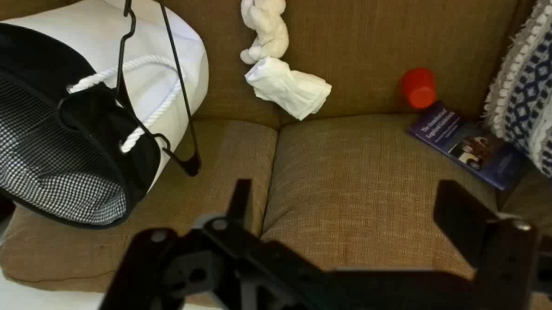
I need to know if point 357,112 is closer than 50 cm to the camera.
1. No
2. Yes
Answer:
1.
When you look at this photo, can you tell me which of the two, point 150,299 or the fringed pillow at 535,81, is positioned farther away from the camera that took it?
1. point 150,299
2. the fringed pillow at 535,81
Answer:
2.
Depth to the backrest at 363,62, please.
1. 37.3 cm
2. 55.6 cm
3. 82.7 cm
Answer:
3.
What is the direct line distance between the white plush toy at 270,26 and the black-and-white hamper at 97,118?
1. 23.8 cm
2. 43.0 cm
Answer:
2.
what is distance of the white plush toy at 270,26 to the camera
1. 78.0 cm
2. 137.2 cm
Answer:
1.
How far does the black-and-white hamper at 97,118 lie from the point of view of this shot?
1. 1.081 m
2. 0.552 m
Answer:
2.
